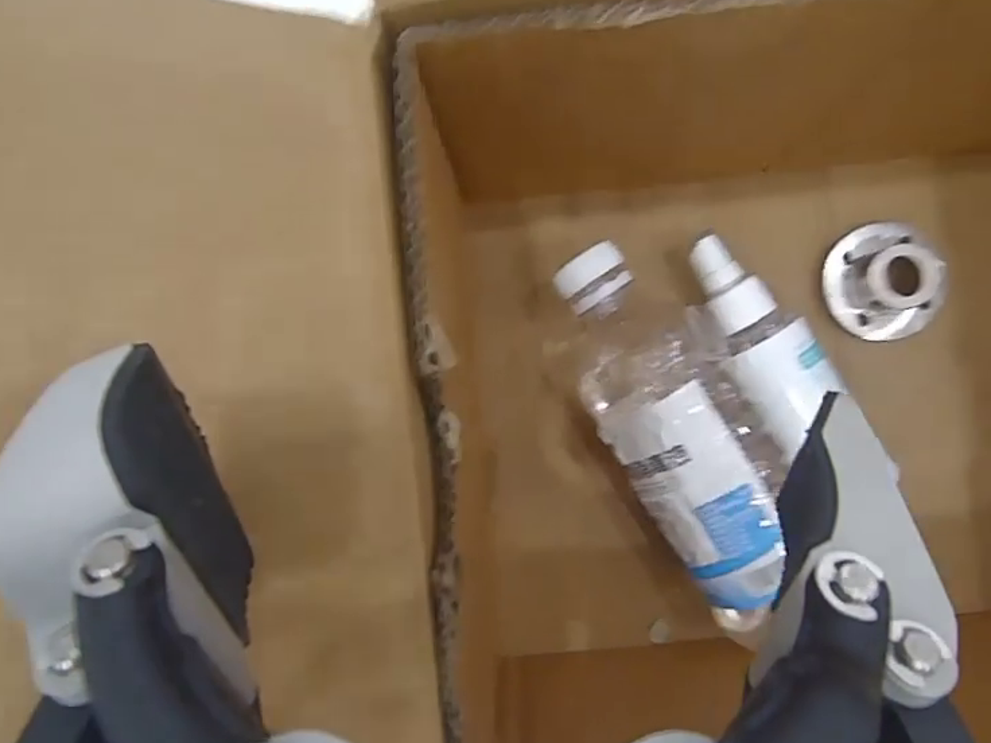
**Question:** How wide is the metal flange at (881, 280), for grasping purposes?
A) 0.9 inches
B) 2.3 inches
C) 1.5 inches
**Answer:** B)

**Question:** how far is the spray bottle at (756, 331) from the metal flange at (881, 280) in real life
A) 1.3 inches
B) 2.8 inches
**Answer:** B)

